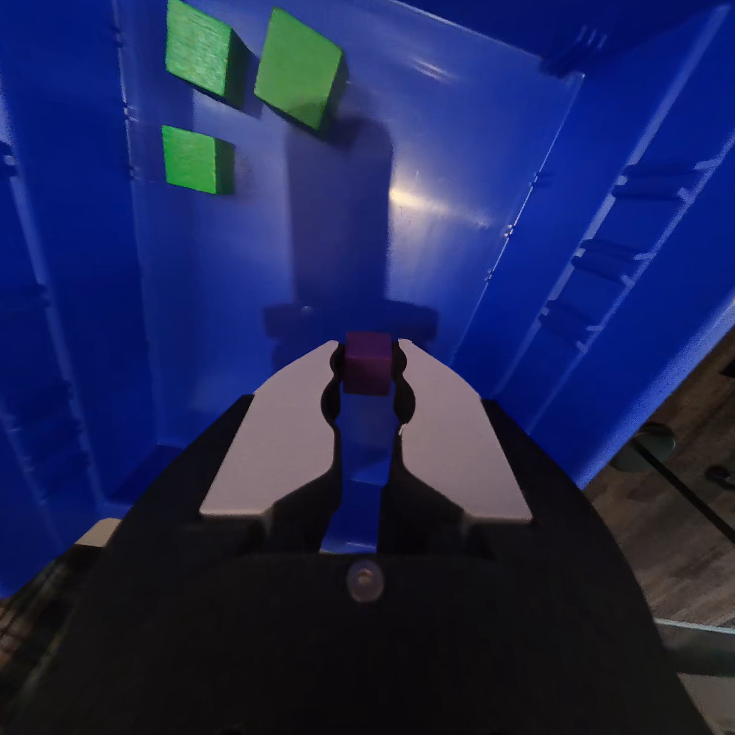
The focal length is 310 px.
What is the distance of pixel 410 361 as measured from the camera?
11.2 centimetres

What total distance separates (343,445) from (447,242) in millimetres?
153

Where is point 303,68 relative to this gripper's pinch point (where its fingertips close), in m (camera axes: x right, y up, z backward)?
(-0.022, 0.094, 0.036)

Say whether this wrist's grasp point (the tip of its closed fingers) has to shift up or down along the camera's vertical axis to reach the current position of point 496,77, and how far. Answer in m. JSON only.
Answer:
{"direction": "up", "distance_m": 0.110}

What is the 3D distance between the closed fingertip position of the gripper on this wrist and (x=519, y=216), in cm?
9.9

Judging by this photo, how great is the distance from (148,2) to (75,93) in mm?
45

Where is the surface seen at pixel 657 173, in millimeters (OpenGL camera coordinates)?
(86, 58, -92)

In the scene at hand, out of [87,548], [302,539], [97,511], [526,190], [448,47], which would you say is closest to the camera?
[302,539]

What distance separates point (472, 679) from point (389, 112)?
0.18 metres

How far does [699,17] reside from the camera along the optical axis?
8.7 cm

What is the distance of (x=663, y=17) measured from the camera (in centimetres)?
9.2

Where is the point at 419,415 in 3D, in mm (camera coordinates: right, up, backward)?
(15, -14, -87)

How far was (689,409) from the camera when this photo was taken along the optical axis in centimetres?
113.1

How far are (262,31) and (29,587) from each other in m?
0.62

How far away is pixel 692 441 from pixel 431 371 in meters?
1.70

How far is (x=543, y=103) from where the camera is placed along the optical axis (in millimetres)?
130

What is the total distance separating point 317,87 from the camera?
10.9cm

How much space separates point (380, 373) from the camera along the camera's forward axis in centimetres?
12.4

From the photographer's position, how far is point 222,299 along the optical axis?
0.17 metres

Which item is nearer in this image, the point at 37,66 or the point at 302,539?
the point at 302,539

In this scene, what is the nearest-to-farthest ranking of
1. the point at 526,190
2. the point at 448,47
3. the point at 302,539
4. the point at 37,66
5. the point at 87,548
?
the point at 302,539
the point at 37,66
the point at 448,47
the point at 526,190
the point at 87,548

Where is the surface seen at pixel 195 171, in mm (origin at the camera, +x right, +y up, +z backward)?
(-70, 80, -126)

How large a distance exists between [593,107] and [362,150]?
0.300 feet

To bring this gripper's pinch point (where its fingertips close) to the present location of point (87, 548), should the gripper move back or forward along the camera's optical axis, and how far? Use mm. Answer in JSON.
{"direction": "forward", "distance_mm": 302}

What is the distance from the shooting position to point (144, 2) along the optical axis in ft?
0.38

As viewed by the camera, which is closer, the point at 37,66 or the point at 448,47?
the point at 37,66

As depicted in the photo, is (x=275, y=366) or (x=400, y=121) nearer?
(x=400, y=121)
